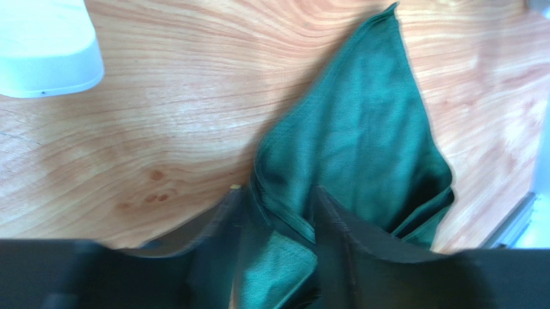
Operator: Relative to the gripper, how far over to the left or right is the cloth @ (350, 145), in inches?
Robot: Right 2.0 inches.
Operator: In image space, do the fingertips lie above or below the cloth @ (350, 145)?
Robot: Below.
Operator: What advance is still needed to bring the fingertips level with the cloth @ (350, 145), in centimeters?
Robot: 5.5 centimeters.
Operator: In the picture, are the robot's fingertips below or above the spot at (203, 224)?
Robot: Above.
